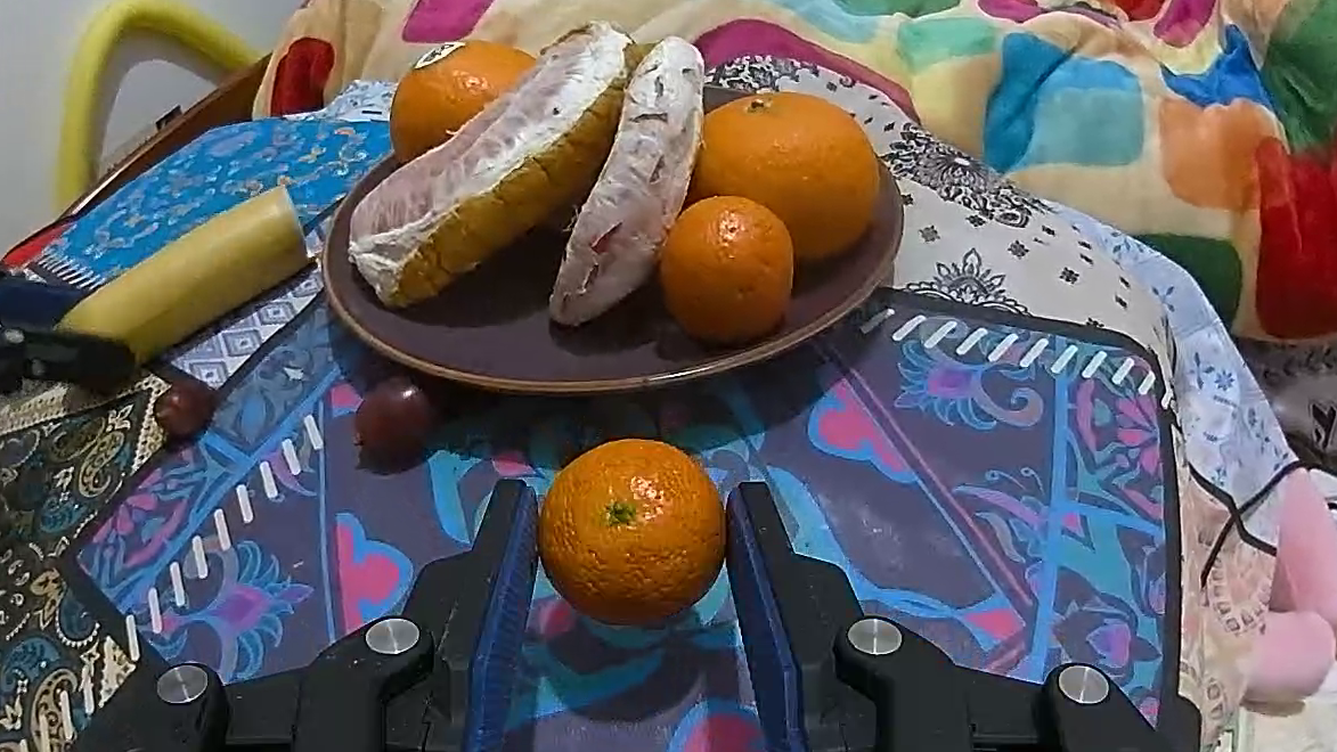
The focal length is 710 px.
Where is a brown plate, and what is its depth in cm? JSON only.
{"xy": [483, 332], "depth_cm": 20.2}
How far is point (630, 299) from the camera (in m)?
0.21
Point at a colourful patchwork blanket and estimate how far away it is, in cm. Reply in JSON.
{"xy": [1167, 43], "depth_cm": 51.2}
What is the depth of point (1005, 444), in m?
0.16
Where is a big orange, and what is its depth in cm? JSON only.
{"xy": [629, 522], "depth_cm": 11.2}
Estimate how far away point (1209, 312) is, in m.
0.32
